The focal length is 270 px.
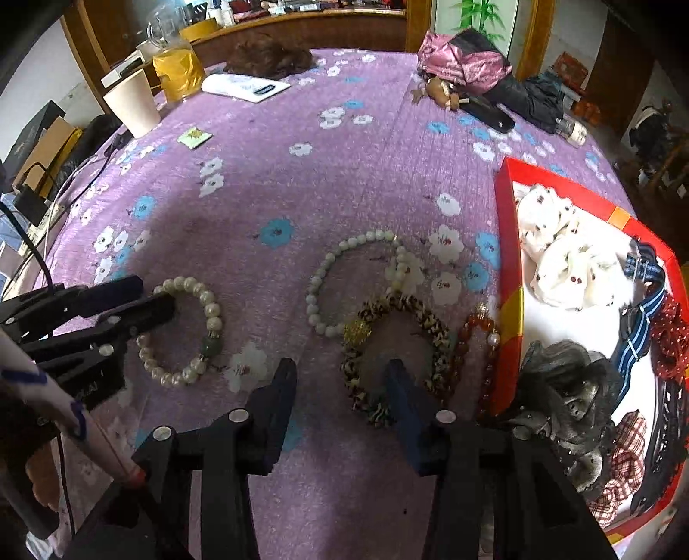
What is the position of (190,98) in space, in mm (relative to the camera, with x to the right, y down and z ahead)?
(-247, -328, 292)

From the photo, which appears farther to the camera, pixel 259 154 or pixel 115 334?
pixel 259 154

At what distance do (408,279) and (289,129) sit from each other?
0.609ft

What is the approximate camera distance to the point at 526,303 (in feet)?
0.427

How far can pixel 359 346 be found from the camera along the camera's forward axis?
0.132 metres

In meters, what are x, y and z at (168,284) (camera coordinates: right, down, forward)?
(-0.115, -0.008, 0.150)

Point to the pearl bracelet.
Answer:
(183, 330)

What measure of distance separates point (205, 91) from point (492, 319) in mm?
474

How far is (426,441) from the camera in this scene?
6.7cm

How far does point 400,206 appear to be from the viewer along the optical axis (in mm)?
167

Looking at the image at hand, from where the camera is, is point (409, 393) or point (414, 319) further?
point (414, 319)

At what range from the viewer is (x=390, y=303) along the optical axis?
0.441 ft

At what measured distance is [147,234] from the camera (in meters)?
0.176

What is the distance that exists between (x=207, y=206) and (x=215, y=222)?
23 mm

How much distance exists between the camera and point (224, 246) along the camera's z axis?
163 millimetres

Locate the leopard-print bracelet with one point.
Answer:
[398,345]

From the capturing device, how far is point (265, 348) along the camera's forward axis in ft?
0.445

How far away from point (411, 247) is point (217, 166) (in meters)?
0.183

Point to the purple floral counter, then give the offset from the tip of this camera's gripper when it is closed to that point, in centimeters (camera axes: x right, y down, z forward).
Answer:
[345, 164], offset (0.3, -13.9, 5.8)

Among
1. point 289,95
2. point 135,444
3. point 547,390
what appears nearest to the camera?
point 547,390
